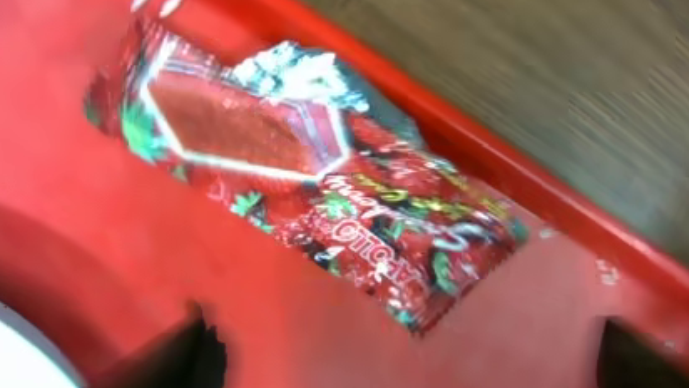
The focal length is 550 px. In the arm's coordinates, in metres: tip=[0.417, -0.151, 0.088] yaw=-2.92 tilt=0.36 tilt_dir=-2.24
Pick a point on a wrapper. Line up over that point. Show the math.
Wrapper: at (388, 239)
Spot straight below the gripper: (337, 207)
Offset right in the picture ≈ 0.015 m
Offset up in the picture ≈ -0.011 m
Picture right, in the arm's axes = (cos(yaw), sin(yaw)) = (cos(-2.92), sin(-2.92)) = (-0.976, -0.220)
Picture up, in the arm's axes = (-sin(yaw), cos(yaw)) = (0.220, -0.976)
Move = offset right · picture right + offset up · picture up = 0.015 · (-0.976, -0.220) + (-0.011) · (0.220, -0.976) = (-0.017, 0.007) m
Goal = tip + move = (0.417, -0.151) + (-0.017, 0.007) = (0.400, -0.144) m
Distance to move = √((-0.017)² + 0.007²) = 0.018 m
Lined up to begin with (within 0.02 m)? 0.018 < 0.02, so yes
